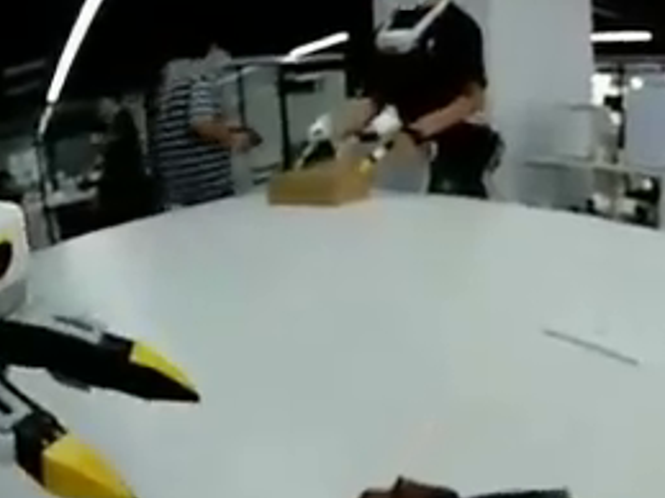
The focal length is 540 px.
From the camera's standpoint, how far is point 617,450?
0.33m

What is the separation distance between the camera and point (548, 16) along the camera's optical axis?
286.3 centimetres

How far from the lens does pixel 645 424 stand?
35.8cm

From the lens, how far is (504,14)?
2.71 metres

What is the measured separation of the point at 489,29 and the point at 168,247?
219.0cm

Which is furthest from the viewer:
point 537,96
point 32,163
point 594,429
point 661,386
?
point 32,163

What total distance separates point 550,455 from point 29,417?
33.1 cm

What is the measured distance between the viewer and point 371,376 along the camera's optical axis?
19.67 inches

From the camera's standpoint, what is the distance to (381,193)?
1.66 m

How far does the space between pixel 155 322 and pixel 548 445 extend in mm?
557

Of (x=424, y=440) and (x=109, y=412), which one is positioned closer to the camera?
(x=424, y=440)

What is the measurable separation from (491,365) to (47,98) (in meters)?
5.91

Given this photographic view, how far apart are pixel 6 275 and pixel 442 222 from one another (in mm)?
1022

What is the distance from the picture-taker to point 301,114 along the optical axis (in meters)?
6.12

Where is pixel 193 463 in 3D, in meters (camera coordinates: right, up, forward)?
(-0.112, -0.159, 0.388)

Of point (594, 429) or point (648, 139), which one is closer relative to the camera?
point (594, 429)

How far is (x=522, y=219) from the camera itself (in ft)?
3.84

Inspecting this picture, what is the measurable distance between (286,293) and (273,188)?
3.036 feet

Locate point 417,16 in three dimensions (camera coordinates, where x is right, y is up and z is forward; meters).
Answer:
(0.227, 0.724, 1.555)

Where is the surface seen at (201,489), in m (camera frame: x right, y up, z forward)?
(-0.099, -0.165, 0.355)

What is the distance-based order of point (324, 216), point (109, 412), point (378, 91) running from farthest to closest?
point (378, 91), point (324, 216), point (109, 412)

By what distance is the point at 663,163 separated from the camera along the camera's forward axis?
84.08 inches

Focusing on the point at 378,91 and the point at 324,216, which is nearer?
the point at 324,216
